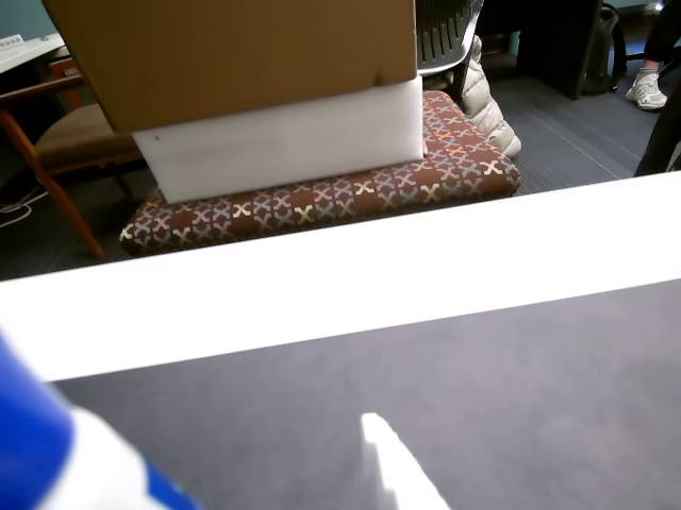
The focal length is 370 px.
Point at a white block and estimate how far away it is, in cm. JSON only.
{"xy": [278, 139], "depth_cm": 51.7}
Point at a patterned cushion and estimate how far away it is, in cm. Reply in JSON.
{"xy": [320, 196], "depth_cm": 53.0}
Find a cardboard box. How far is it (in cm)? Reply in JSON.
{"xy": [235, 54], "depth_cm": 44.3}
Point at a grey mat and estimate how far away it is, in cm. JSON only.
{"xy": [479, 394], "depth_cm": 12.7}
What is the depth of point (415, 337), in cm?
14.9
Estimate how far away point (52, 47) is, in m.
1.785
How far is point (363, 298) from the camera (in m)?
0.169
